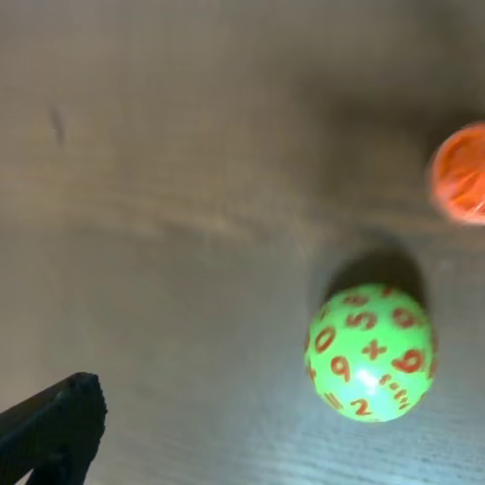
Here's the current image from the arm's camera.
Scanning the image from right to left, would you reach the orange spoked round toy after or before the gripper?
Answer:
before
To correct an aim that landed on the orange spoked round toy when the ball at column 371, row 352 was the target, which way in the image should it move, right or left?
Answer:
left
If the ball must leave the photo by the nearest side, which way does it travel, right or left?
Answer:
right
